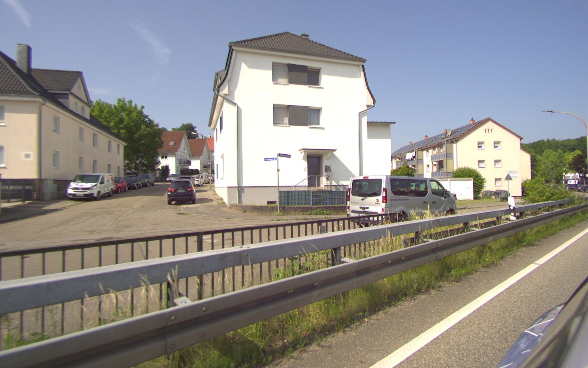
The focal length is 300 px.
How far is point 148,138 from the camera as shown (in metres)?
52.7

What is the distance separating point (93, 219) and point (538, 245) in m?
16.0

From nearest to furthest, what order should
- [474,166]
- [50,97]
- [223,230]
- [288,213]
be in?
[223,230], [288,213], [50,97], [474,166]

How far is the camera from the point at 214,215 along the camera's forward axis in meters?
15.5

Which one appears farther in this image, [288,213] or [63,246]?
[288,213]

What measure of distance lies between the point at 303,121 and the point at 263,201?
234 inches

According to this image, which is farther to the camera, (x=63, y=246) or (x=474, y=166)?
(x=474, y=166)

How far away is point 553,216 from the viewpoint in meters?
9.67

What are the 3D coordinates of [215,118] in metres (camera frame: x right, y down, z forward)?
(-6.46, -5.17, 26.27)

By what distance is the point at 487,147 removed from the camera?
4425 cm

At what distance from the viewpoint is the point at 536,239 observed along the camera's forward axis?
25.9ft

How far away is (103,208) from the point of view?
58.2 ft

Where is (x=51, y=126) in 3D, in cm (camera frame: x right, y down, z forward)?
(-1825, -397, 2329)

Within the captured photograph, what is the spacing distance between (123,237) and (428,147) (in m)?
53.5

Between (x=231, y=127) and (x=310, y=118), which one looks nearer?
(x=231, y=127)

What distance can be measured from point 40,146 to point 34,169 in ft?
5.30

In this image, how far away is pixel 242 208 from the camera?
55.9 feet

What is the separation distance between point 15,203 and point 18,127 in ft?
17.4

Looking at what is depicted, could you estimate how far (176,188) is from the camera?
65.2 ft

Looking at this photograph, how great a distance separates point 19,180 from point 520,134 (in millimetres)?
57048

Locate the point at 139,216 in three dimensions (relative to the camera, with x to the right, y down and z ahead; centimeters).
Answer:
(-718, 164, 1450)

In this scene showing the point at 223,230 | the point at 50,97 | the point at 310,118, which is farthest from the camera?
the point at 50,97

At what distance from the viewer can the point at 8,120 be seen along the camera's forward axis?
20.9 metres
